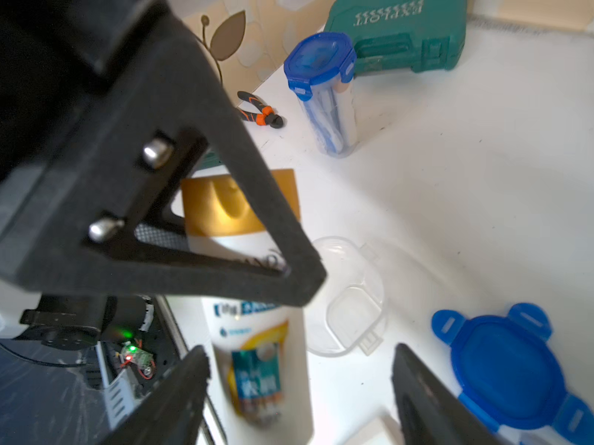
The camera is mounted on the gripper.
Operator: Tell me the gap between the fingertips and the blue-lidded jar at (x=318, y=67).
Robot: approximately 298 mm
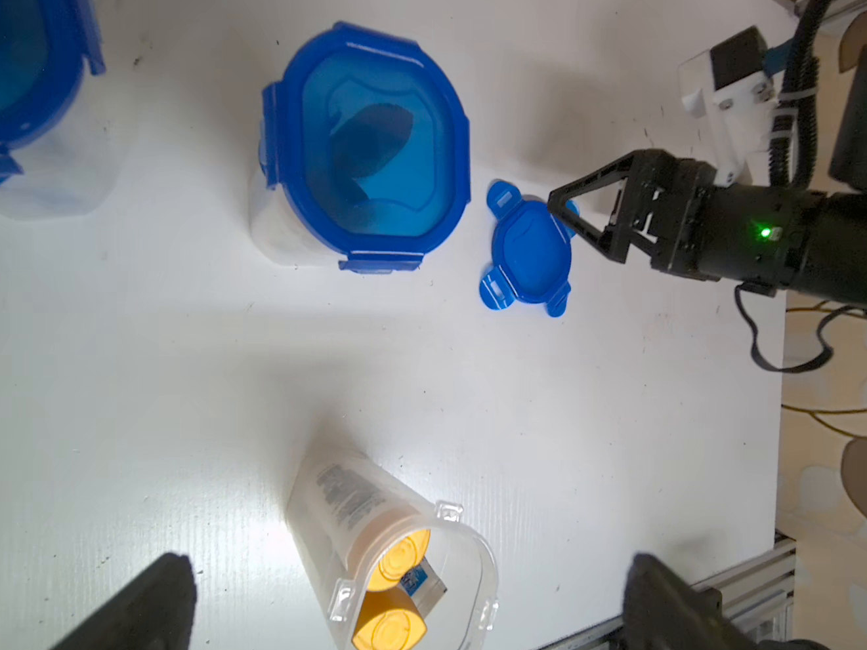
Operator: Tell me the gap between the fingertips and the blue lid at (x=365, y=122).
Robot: approximately 148 mm
